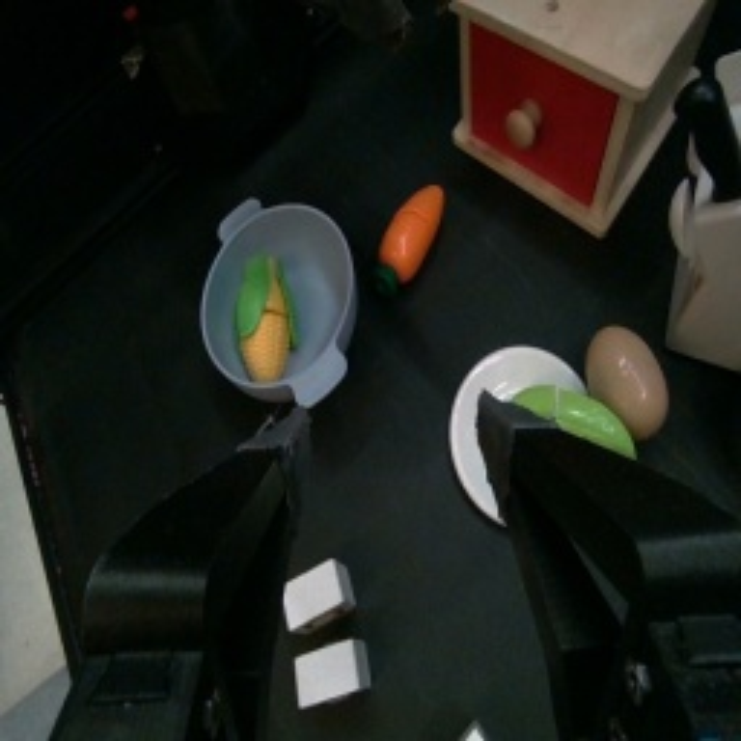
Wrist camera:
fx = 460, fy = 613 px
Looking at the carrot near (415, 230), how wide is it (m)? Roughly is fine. 0.04 m
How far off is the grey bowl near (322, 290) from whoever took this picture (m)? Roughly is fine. Looks like 0.44 m.
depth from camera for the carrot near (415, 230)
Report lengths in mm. That's 425 mm.
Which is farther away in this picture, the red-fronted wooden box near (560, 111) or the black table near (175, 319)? I'd go with the black table.
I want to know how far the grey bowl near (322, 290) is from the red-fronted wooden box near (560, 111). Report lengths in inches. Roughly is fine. It comes to 9 in.
